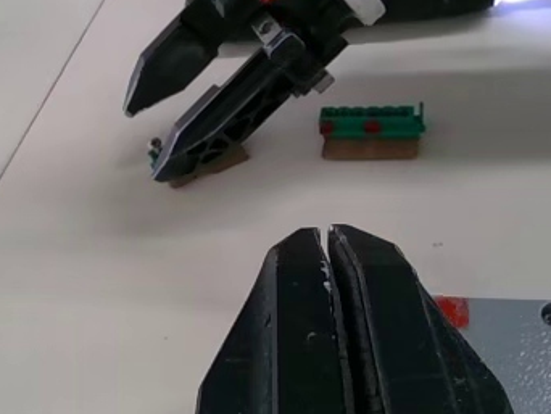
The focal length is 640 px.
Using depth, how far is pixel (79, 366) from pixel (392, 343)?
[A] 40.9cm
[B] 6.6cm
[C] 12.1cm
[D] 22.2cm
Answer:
[D]
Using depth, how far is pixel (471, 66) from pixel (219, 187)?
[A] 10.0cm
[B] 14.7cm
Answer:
[B]
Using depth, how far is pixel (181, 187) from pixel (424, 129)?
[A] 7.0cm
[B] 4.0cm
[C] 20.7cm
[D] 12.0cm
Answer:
[D]
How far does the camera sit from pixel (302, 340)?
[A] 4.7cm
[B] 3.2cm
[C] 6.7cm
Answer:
[C]
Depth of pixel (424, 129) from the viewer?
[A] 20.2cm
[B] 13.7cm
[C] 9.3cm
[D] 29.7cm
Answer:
[D]
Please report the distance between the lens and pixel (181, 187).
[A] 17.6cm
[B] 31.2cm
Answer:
[B]
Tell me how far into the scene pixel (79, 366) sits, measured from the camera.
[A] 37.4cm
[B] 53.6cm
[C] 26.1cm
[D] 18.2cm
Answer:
[C]
